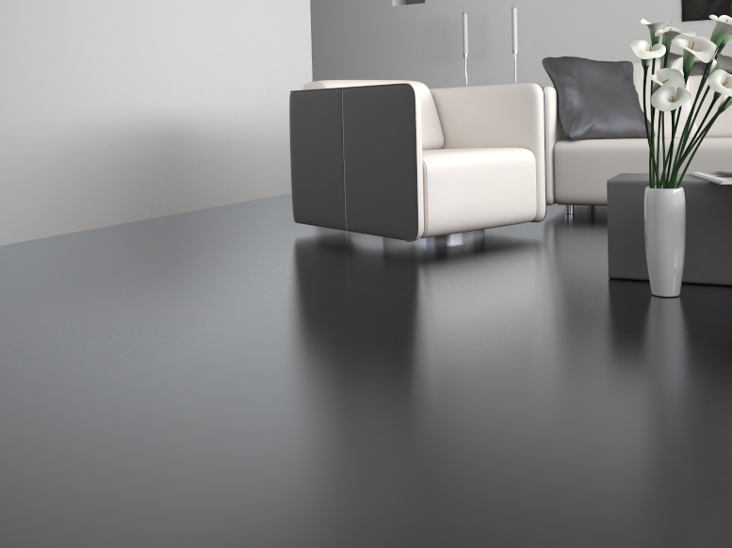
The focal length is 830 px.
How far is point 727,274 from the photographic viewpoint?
2.52 metres

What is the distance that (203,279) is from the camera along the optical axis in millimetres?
2845

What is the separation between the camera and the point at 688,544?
110cm

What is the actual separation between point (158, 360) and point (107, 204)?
100 inches

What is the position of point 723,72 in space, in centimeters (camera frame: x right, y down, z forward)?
(91, -51, 207)

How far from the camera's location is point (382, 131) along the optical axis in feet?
10.6

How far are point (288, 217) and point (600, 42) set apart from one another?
3.28m

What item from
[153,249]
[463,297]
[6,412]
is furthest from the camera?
[153,249]

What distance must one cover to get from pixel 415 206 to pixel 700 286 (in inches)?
42.1

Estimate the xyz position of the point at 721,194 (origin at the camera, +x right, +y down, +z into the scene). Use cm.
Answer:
(106, -24, 249)

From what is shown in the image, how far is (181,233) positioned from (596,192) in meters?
2.04

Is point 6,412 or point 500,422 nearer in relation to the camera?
point 500,422

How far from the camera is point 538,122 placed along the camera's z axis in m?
3.54

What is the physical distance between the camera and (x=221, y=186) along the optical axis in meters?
5.09

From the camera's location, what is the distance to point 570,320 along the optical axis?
2187 millimetres

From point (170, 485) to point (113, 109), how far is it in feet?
10.9

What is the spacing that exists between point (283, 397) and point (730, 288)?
1.51 metres

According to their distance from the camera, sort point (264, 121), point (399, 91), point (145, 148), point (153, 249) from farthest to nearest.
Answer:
point (264, 121) > point (145, 148) > point (153, 249) > point (399, 91)

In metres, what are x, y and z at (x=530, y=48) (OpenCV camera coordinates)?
(1.34, -1.82, 6.55)

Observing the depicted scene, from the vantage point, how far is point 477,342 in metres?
2.01

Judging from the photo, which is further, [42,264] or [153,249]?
[153,249]

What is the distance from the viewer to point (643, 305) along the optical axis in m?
2.33

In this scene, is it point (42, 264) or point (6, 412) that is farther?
point (42, 264)
